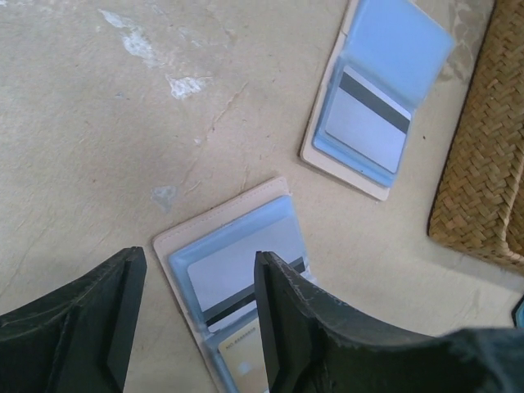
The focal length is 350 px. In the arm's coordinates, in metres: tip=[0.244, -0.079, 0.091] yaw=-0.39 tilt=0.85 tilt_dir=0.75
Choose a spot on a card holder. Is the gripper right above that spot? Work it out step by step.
Card holder: pixel (180, 254)
Going straight down, the gripper lands at: (148, 226)
Offset right in the image: about 0.018 m
Offset up in the image: about -0.017 m
Image right, in the arm's axes = (cos(yaw), sin(yaw)) = (cos(-0.39), sin(-0.39)) = (0.925, -0.380)
Image up, in the arm's axes = (-sin(yaw), cos(yaw)) = (0.380, 0.925)
Move = offset right * image right + offset up * image up = 0.018 * (0.925, -0.380) + (-0.017) * (0.380, 0.925) = (0.010, -0.023) m
Target = tip + move = (0.244, -0.079) + (0.010, -0.023) = (0.254, -0.102) m
Length of the move = sqrt(0.010^2 + (-0.023)^2) = 0.025 m
Lined up (within 0.02 m)? 0.025 >= 0.02, so no
